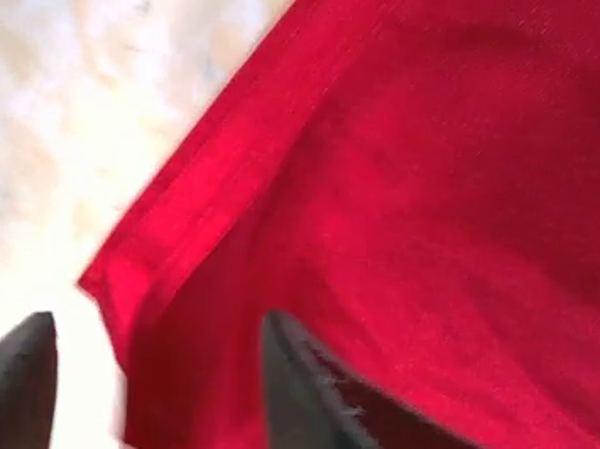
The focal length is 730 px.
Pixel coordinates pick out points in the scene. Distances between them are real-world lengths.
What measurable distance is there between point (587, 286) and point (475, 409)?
42 mm

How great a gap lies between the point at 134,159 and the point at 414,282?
8.1cm

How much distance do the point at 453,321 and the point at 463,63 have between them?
0.06m

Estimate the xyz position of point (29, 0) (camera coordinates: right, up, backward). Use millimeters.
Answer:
(-73, 61, -189)

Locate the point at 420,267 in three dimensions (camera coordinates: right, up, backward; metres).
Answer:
(0.025, -0.009, -0.164)

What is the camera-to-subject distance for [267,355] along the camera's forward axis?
139 mm

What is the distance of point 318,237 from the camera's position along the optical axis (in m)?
0.17

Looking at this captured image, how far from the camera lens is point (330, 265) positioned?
175mm

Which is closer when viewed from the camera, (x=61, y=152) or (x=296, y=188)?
(x=296, y=188)

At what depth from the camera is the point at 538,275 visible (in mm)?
151

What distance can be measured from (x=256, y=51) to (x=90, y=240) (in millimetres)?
91

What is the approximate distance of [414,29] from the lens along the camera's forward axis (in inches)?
5.57

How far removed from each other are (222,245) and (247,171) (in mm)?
24

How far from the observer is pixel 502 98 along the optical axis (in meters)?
0.14

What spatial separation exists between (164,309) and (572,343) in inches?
4.25

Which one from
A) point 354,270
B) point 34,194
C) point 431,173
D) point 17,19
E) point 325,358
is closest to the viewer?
point 325,358

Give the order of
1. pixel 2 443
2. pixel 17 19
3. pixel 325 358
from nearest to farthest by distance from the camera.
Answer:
pixel 2 443, pixel 325 358, pixel 17 19

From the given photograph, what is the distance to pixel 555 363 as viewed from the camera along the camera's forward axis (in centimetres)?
15.8

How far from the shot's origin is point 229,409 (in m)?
0.21

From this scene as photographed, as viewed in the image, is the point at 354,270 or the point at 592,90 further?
the point at 354,270

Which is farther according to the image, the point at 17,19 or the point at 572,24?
the point at 17,19

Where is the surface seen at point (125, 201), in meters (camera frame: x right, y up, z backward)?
(-0.050, 0.006, -0.203)

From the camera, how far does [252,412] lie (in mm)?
210
